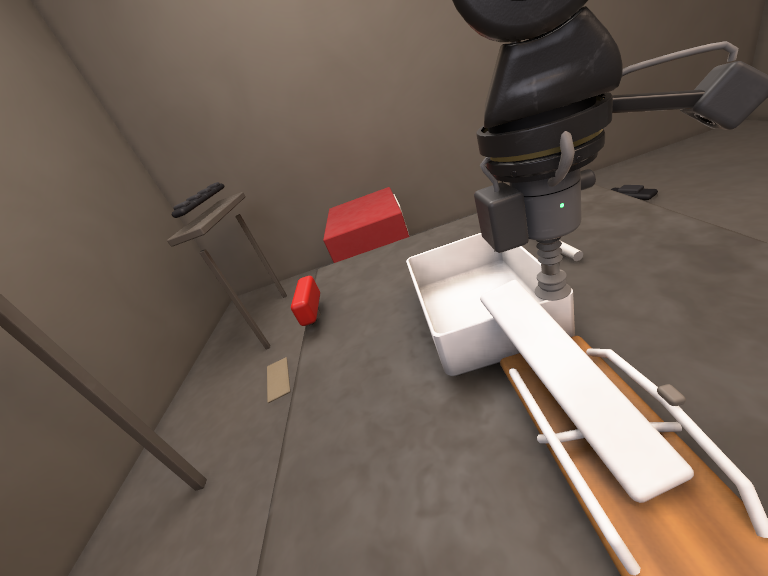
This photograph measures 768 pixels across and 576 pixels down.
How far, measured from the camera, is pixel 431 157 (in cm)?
185.5

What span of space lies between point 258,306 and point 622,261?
6.019ft

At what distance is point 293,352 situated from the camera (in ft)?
4.69

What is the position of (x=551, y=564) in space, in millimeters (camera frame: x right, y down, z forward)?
(111, 183, 218)

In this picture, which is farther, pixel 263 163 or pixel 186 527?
pixel 263 163

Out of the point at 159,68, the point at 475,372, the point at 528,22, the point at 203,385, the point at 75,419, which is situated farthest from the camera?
the point at 159,68

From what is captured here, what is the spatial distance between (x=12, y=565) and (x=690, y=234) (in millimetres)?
1563

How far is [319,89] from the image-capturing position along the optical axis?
64.83 inches

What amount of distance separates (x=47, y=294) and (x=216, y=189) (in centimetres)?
71.0

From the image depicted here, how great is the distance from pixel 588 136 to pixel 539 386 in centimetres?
23.0

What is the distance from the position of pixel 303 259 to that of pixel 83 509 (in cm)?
144.3

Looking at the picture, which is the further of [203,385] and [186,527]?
[203,385]

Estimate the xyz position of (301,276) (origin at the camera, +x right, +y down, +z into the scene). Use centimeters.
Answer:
(-52.6, -7.3, 209.7)

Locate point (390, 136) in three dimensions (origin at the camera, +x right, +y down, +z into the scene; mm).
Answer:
(35, -821, 1782)

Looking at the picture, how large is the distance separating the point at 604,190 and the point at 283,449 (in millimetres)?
695

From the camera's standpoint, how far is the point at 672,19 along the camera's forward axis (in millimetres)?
1636

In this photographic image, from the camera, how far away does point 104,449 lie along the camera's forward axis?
109.5 cm

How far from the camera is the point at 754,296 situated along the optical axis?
33.4 centimetres

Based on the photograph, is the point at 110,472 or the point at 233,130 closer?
the point at 110,472

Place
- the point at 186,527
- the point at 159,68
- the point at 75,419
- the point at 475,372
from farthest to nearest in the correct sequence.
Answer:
the point at 159,68 > the point at 75,419 > the point at 186,527 > the point at 475,372

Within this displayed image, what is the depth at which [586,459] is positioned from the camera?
0.824 feet

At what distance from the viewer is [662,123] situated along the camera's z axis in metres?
1.88

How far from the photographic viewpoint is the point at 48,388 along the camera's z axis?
99.8 cm
